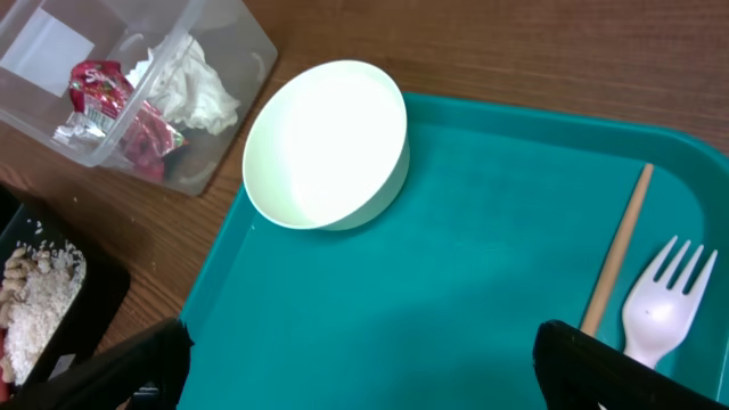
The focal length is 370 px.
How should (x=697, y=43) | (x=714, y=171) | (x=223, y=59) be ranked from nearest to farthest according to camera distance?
1. (x=714, y=171)
2. (x=697, y=43)
3. (x=223, y=59)

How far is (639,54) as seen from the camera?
0.226 m

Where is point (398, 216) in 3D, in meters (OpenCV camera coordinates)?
(0.025, 0.009, 0.249)

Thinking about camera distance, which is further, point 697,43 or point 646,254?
point 697,43

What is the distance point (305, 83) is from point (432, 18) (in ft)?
0.404

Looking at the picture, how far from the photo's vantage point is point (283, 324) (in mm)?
257

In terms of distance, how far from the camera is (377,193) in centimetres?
21.0

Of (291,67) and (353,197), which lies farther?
(291,67)

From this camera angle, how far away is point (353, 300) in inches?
9.52

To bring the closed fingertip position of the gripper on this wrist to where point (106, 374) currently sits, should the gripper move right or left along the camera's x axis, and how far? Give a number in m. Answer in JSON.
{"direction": "left", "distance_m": 0.046}

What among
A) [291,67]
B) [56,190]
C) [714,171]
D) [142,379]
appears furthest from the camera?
[56,190]

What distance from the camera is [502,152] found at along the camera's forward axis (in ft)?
0.772

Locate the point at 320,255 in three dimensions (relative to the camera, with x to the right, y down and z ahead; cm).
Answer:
(-2.9, 3.7, 26.3)

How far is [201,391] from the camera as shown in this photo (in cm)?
26.5

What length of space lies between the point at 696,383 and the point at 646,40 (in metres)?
0.195

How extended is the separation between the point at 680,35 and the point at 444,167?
159 mm

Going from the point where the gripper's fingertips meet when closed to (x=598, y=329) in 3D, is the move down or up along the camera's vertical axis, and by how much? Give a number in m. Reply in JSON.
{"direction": "down", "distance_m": 0.029}

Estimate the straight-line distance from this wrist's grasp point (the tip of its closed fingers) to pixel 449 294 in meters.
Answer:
0.137

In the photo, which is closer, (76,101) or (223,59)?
(223,59)

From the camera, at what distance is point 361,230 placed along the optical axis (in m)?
0.256

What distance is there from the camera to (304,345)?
9.64 inches

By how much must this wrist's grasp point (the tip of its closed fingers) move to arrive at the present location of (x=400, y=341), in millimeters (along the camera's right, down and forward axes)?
(24, 48, 127)

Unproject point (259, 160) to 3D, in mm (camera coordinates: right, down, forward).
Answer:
(-72, -31, 261)

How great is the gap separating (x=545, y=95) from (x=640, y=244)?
0.108 m

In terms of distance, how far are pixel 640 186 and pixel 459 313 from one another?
120mm

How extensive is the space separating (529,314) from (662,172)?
4.11 inches

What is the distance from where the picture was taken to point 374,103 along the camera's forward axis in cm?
26.1
